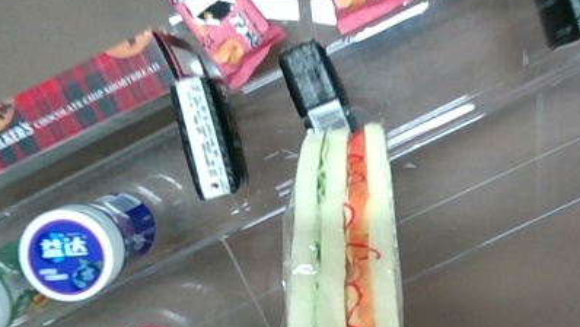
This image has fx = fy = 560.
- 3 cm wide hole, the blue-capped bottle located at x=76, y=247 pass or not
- Nope
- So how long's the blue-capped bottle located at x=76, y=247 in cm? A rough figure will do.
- That's around 9 cm.
